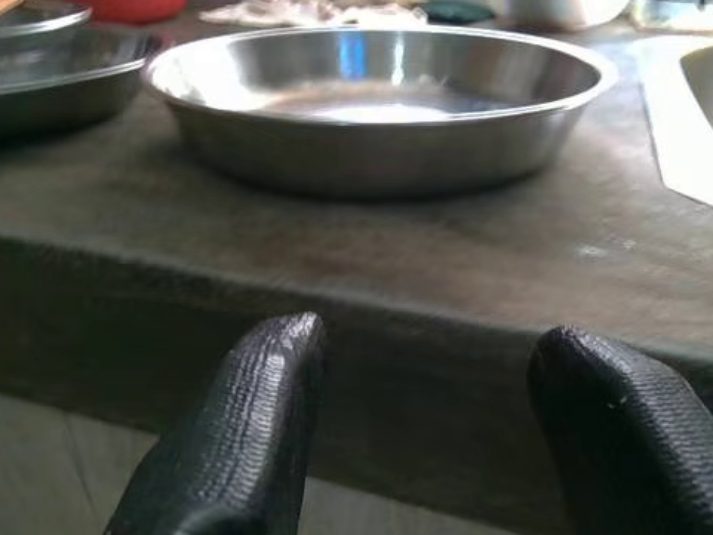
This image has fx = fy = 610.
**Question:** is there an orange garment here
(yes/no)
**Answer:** no

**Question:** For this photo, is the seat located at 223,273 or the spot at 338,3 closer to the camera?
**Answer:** I can't find the seat in this picture.

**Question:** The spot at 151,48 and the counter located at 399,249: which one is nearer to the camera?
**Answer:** the counter located at 399,249

